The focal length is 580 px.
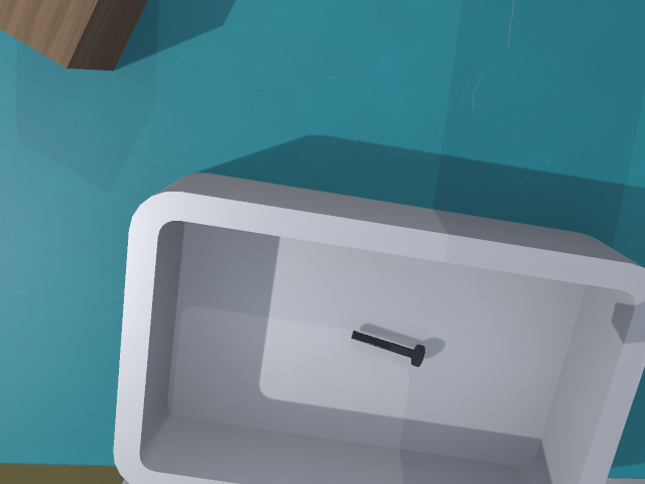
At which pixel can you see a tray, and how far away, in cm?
(339,405), 20.1 cm

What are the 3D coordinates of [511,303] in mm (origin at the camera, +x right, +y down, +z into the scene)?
(62, 20, 189)

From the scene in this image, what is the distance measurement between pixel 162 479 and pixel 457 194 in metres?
0.126

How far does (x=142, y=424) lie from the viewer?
171 millimetres

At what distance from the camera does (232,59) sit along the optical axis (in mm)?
174

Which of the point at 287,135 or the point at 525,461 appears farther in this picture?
the point at 525,461

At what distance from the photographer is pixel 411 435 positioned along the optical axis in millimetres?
203

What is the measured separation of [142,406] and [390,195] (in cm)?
9.8

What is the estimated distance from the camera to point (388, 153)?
0.180 metres

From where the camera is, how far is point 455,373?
0.196 metres

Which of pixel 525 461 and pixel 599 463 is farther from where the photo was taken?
pixel 525 461

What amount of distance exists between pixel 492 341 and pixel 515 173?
0.184ft

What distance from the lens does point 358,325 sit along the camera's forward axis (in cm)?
19.3

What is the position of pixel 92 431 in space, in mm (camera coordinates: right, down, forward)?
(-82, 68, 209)

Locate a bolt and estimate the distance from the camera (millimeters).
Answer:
[393,347], 189 millimeters

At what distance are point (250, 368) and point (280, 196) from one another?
0.065 metres

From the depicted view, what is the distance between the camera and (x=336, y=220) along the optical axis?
0.502ft

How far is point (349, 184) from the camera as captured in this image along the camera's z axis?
0.183 meters
